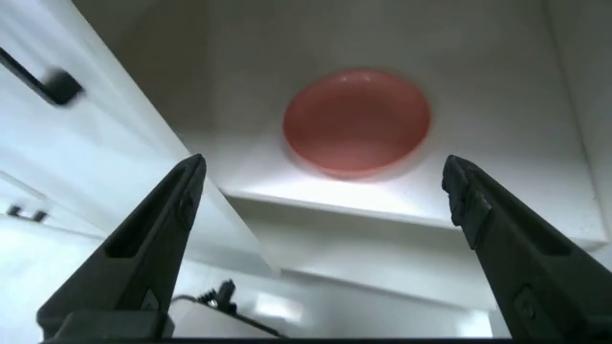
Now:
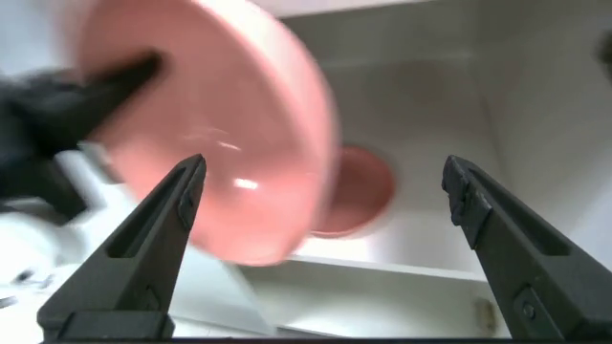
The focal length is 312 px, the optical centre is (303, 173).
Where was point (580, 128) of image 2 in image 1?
out of view
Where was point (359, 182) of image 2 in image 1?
[384, 113]
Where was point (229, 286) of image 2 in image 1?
[225, 231]
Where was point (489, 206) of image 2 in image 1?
on the gripper
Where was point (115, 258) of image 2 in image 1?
on the gripper
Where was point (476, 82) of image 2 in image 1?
out of view
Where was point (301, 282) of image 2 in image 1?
[306, 224]
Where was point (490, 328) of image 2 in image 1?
hidden
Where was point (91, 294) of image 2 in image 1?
on the gripper
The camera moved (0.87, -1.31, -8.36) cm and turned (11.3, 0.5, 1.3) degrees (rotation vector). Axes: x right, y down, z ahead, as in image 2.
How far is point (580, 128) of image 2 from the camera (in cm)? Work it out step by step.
Same point in image 1: out of view, so can't triangulate
Estimated depth ≈ 25.0 cm
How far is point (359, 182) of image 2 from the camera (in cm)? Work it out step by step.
Same point in image 1: (384, 113)
Lens distortion: small
With the camera's turn undone = (384, 113) rotated by (-11.3, -0.5, -1.3) degrees = (379, 174)
Shift in x = 379 - 359 = 20 px
Pixels from centre = 379 - 303 = 76 px
Depth = (focal length × move right - pixels from centre × move ahead) / shift = (312 × 0.87 - 76 × (-8.36)) / 20 = (271.44 - (-635.36)) / 20 = 906.8 / 20 = 45.3 cm
